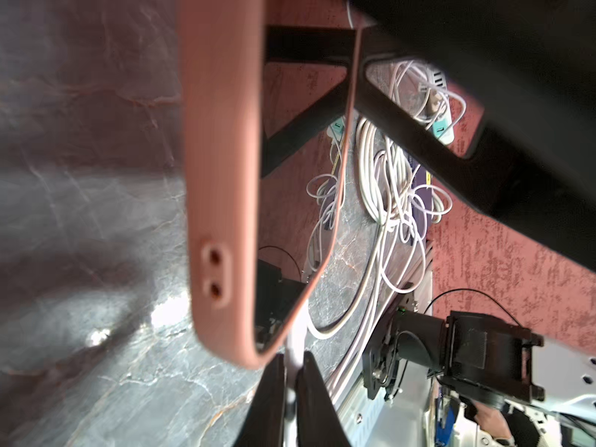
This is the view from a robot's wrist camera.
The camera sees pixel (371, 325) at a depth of 303 mm.
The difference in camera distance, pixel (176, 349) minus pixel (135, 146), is 22 mm.
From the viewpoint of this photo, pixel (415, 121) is 96 mm away.
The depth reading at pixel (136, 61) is 95 mm.
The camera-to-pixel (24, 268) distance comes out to 77 mm.
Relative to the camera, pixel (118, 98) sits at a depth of 92 mm.
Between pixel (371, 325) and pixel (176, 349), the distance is 241 mm.
